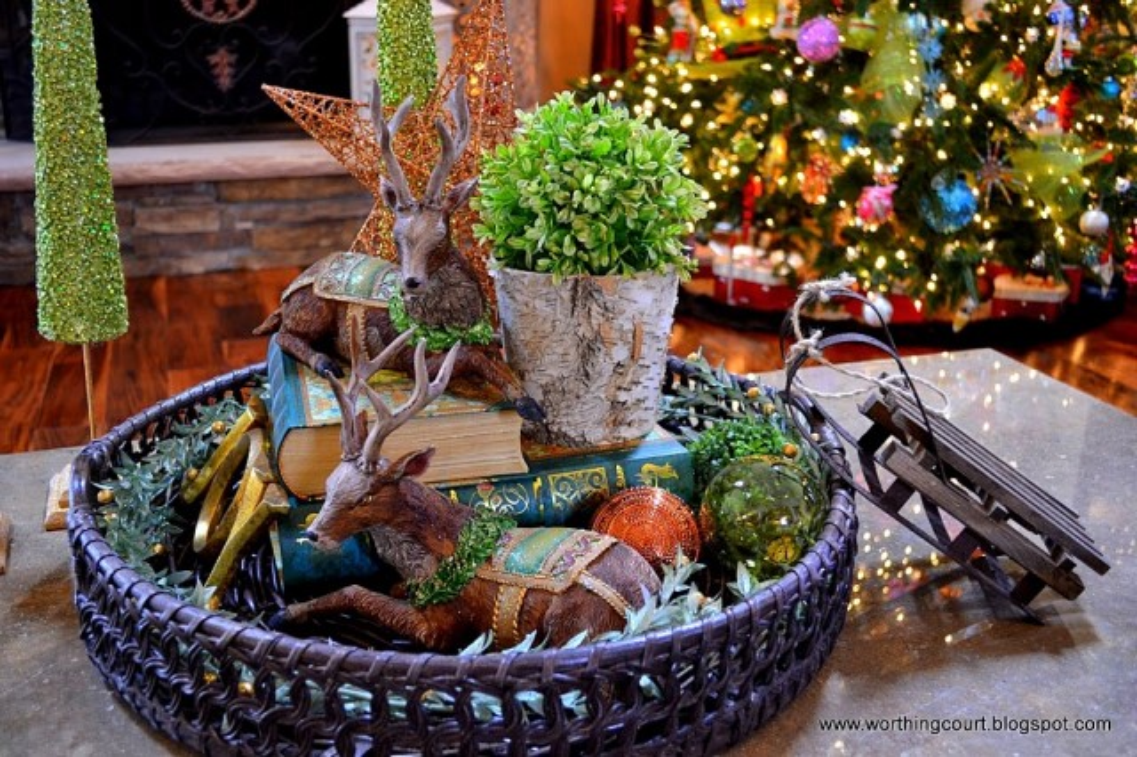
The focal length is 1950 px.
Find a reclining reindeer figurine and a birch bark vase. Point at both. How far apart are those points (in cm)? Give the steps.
Reclining reindeer figurine: pixel (459, 542), depth ≈ 134.4 cm
Birch bark vase: pixel (588, 350), depth ≈ 148.8 cm
Difference across the image ≈ 16.2 cm
Depth difference = 148.8 − 134.4 = 14.4 cm
Total distance = √(difference across the image² + depth difference²) = √(16.2² + 14.4²) = 21.7 cm
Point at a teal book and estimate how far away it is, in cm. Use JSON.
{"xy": [436, 425], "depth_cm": 142.7}
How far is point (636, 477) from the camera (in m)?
1.497
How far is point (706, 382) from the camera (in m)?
1.727
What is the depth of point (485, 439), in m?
1.440
